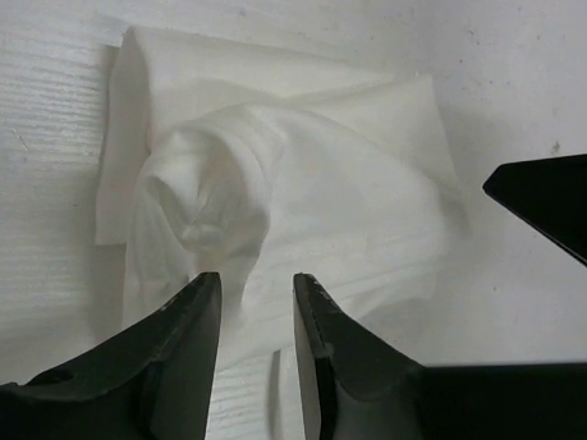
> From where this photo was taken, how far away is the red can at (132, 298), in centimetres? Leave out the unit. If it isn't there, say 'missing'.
missing
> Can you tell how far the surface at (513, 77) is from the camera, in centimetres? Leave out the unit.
32.1
